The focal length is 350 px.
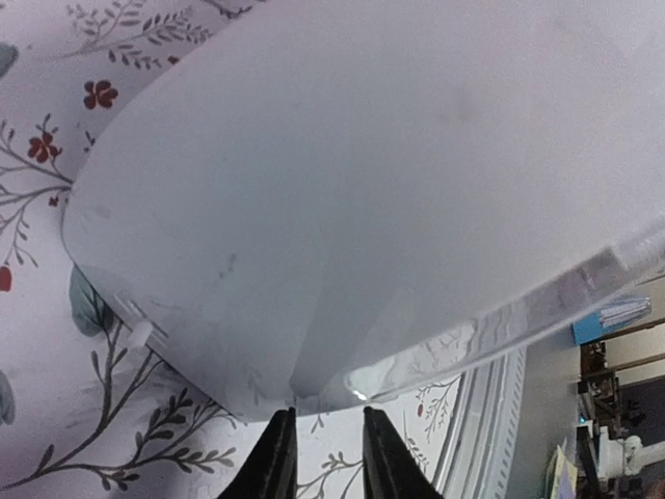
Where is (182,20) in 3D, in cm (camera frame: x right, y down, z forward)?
(-8.3, -12.7, 16.2)

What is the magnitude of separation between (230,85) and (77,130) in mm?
103

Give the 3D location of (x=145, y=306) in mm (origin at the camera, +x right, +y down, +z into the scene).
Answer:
(-52, 17, 91)

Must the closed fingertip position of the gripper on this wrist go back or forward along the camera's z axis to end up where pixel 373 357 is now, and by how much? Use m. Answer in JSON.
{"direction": "back", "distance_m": 0.024}

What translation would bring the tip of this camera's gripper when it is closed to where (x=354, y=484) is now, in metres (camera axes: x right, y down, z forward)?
(0.012, 0.066, 0.053)

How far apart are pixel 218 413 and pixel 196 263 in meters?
0.075

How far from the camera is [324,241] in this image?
0.059 meters

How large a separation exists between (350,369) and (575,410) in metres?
0.724

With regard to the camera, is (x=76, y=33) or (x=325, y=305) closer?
(x=325, y=305)

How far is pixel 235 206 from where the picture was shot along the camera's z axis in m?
0.061

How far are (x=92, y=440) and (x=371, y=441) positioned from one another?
0.284 feet

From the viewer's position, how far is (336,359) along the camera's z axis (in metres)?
0.075

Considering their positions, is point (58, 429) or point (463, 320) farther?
point (58, 429)

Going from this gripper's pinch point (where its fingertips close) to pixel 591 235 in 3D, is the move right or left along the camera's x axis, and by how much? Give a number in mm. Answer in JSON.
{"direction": "right", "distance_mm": 39}

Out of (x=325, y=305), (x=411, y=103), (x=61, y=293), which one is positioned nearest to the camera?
(x=411, y=103)

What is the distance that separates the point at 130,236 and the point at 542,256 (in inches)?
3.41

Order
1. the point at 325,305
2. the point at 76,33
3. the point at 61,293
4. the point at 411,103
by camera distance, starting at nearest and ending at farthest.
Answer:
the point at 411,103, the point at 325,305, the point at 61,293, the point at 76,33

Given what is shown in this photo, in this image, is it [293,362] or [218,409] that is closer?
[293,362]

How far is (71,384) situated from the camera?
0.280ft

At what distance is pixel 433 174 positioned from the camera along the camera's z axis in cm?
4.8

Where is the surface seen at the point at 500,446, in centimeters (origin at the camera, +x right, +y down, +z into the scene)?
(15.4, 18.2, 25.9)

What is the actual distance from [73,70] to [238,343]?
5.29 inches

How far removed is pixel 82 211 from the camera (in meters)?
0.082

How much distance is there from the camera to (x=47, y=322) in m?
0.086

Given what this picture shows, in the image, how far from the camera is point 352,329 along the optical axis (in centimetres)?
6.7

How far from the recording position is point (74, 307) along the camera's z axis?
0.094 meters

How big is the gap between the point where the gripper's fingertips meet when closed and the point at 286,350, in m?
0.032
